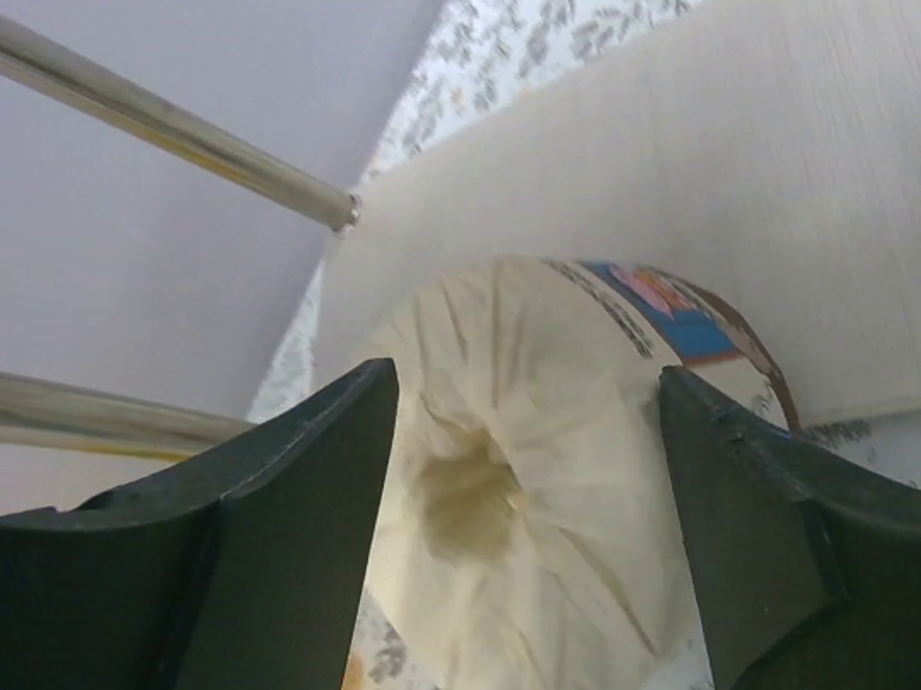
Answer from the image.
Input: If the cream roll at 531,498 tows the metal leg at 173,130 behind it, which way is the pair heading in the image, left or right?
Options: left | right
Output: right
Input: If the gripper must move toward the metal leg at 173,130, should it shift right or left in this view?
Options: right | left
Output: left
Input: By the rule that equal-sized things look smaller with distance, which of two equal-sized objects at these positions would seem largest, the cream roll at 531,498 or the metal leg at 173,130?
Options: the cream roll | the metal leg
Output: the cream roll
